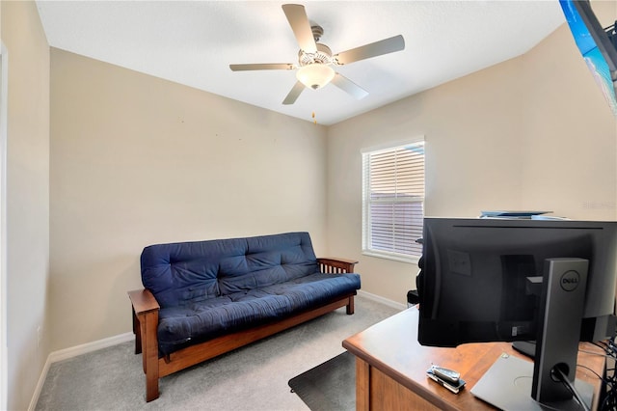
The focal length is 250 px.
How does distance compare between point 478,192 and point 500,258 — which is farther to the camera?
point 478,192

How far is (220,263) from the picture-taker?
2.69 meters

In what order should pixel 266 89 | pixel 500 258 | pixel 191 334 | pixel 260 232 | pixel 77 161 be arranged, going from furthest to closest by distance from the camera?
1. pixel 260 232
2. pixel 266 89
3. pixel 77 161
4. pixel 191 334
5. pixel 500 258

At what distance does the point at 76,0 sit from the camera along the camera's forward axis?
65.2 inches

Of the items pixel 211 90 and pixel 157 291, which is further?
pixel 211 90

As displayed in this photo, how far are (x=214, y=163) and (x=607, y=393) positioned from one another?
125 inches

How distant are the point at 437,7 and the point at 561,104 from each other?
115 centimetres

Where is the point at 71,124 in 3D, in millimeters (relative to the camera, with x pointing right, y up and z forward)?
(-2057, 700, 2191)

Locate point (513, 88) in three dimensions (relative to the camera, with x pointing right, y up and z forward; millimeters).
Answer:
(1824, 1043, 2244)

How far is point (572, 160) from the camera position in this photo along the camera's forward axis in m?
1.77

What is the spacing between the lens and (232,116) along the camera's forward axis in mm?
3107

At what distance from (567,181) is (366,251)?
2202 millimetres

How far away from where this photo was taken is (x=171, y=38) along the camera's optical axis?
2.00m

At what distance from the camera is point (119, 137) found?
2.40m

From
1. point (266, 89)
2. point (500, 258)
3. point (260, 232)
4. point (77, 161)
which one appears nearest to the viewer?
point (500, 258)

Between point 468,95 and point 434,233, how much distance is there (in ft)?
8.17

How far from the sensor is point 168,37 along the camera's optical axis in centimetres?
199

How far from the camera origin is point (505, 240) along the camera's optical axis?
754mm

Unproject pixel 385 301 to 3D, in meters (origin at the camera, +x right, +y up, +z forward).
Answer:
(1.00, -1.25, 3.28)

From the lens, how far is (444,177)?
2.73 metres

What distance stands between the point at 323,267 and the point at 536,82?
2794 mm

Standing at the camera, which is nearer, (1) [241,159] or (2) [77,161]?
(2) [77,161]

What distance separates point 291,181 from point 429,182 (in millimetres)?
1822
